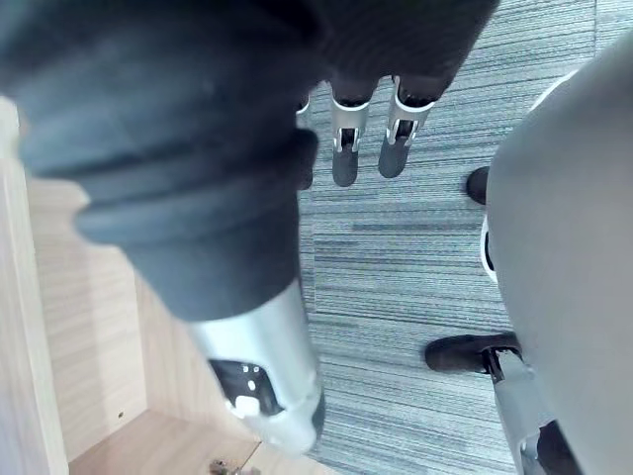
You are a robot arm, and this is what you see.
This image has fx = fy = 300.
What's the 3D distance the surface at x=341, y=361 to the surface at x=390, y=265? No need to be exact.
~24 centimetres

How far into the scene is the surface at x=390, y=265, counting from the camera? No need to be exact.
~60 centimetres

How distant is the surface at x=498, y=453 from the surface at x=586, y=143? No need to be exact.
~67 centimetres

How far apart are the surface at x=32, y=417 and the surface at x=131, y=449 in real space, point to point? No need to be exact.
~43 centimetres

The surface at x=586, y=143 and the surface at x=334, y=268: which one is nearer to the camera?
the surface at x=586, y=143

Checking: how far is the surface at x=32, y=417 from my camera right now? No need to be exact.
~30 centimetres

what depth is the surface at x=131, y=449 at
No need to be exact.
~64 centimetres

